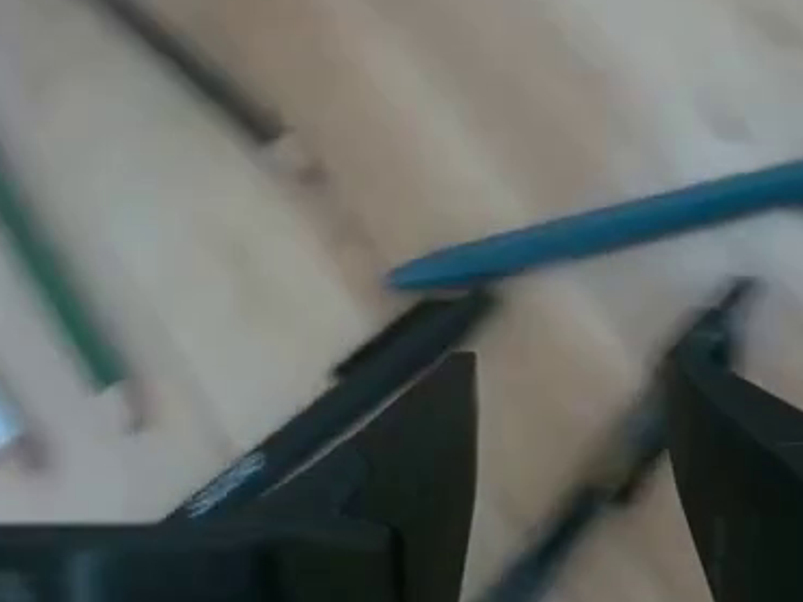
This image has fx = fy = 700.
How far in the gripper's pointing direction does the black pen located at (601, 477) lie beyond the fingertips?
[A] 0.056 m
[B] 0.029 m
[B]
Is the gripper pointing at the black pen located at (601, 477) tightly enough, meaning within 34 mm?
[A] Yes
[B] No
[B]
